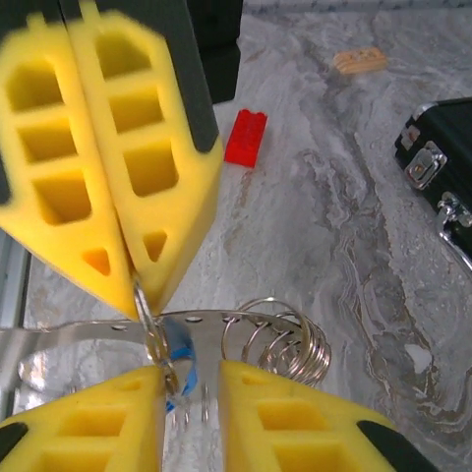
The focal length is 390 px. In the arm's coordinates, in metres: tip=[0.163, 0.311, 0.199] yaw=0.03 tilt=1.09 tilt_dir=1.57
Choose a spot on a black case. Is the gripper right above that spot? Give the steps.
Black case: at (447, 145)
Where the gripper would land: (176, 468)
Gap right in the image ~ 0.231 m
Gap up in the image ~ 0.229 m
Image right, in the arm's axes = (cos(yaw), sin(yaw)) = (cos(0.03), sin(0.03)) = (1.000, 0.030)
Image up, in the arm's axes = (-sin(yaw), cos(yaw)) = (-0.030, 1.000)
Move = gap right * image right + gap up * image up = 0.231 * (1.000, 0.030) + 0.229 * (-0.030, 1.000) = (0.224, 0.236) m
New position = tip + move = (0.163, 0.311) + (0.224, 0.236) = (0.387, 0.547) m
Length of the move = sqrt(0.224**2 + 0.236**2) = 0.325 m
Lined up (within 0.02 m)? 0.325 >= 0.02, so no
